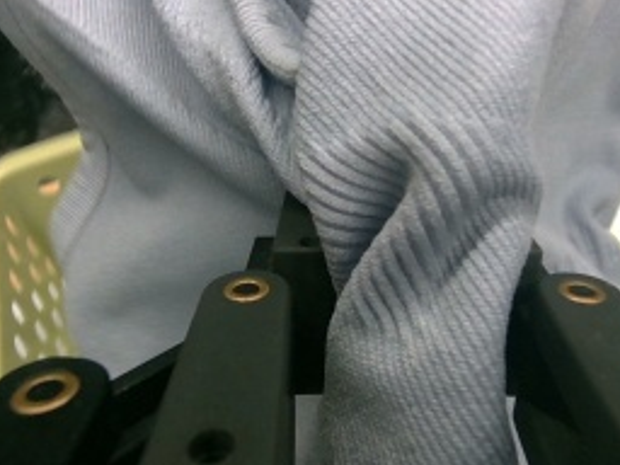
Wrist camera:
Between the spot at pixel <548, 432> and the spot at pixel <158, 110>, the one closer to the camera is the spot at pixel <548, 432>.
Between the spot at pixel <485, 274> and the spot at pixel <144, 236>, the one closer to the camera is the spot at pixel <485, 274>.
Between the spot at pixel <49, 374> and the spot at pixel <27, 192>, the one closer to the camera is the spot at pixel <49, 374>.
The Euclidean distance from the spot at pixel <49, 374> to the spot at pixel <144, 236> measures 6.6 cm.
